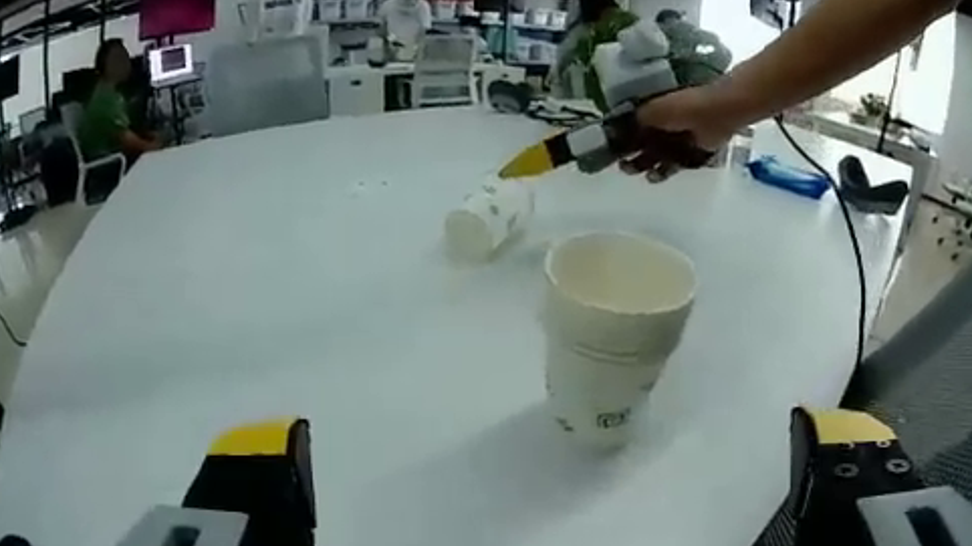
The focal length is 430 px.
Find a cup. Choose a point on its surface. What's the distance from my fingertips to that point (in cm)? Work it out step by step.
Where the fingertips would meet: at (540, 383), depth ≈ 12.4 cm
Cup: at (622, 291), depth ≈ 22.5 cm
Ahead = object depth - fingertip depth = 22.5 - 12.4 = 10.1 cm
Right of the fingertips ≈ 4.2 cm
Down from the fingertips ≈ -1.2 cm
Straight-line distance = √(ahead² + right² + down²) = √(10.1² + 4.2² + (-1.2)²) = 11.0 cm
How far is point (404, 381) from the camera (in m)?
0.258
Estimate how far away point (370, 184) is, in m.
0.589
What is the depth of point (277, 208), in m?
0.489
